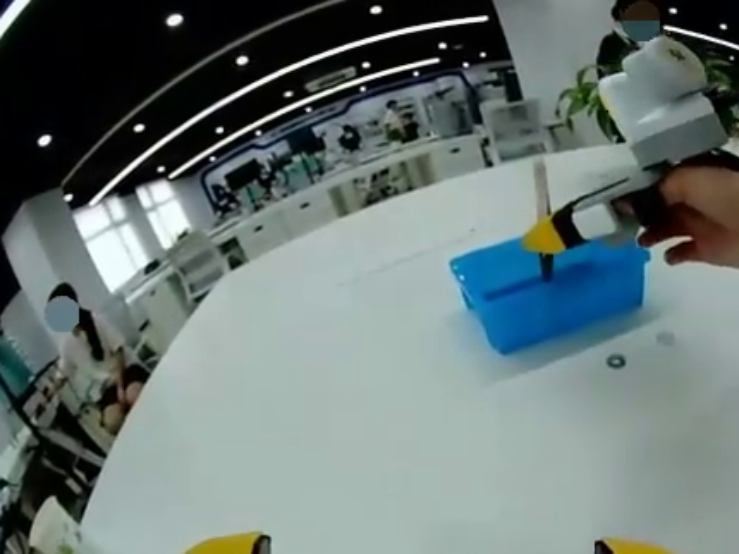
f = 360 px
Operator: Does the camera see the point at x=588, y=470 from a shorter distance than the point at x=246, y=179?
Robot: Yes
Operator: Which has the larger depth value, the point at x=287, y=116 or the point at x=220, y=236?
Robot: point at x=287, y=116
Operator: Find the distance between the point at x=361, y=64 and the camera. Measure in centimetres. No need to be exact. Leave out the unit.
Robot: 487
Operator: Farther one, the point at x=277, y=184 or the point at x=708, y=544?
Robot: point at x=277, y=184
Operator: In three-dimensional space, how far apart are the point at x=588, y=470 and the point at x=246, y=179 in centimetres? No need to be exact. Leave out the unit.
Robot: 569
